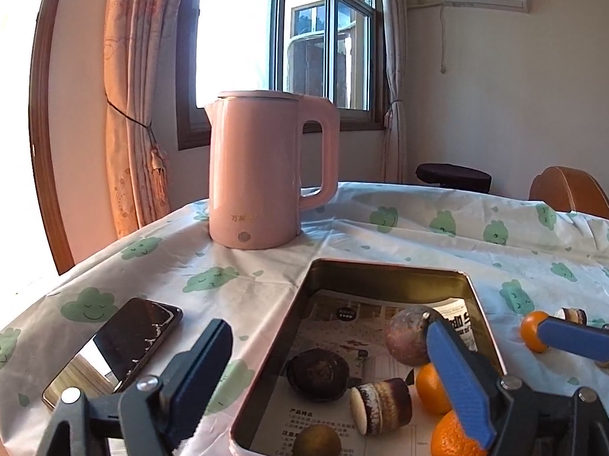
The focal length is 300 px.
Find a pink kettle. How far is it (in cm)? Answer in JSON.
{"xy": [257, 200], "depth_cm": 37.9}
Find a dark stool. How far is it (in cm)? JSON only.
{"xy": [453, 176], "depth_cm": 192.0}
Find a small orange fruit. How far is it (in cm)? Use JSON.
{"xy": [456, 453], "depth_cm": 11.3}
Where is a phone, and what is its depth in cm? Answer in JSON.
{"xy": [110, 361], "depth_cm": 18.0}
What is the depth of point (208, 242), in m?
0.41
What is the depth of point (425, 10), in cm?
192.7
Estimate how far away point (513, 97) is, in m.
1.87
